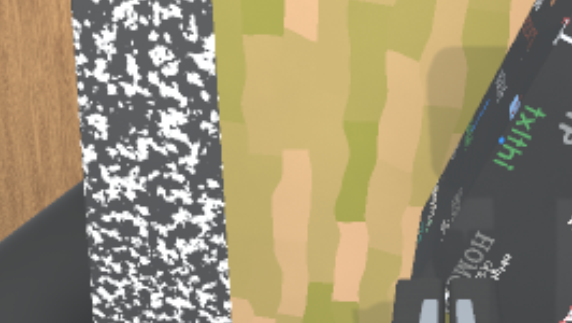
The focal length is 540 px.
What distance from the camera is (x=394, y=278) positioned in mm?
224

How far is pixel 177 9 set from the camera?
0.664 feet

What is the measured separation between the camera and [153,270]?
10.29 inches

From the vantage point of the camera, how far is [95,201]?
252 millimetres

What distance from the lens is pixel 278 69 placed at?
0.651ft

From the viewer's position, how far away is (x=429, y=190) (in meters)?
0.20

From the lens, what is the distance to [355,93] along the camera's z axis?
0.19m
